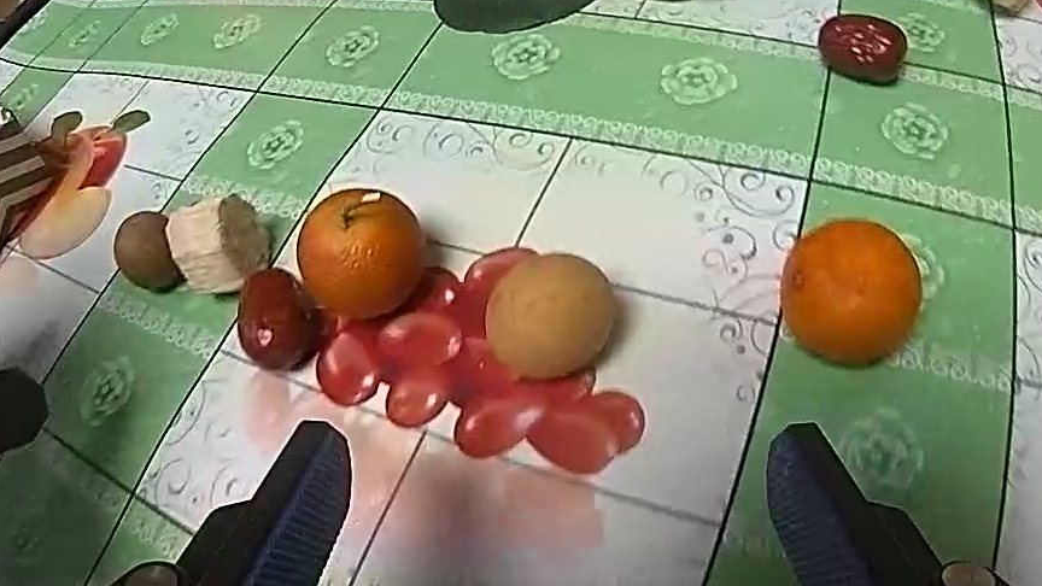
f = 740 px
If this photo were printed on thin paper and viewed through the back against a light, would the beige chunk seen at (218,239) appear to the left or right of the tan round fruit seen at (552,310)? Answer in JSON.
Answer: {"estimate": "right"}
Suppose a straight sweep across the picture passes the beige chunk seen at (218,239) and then the tan round fruit seen at (552,310). Does it end on the left or right side? Answer in JSON.
Answer: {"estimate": "right"}
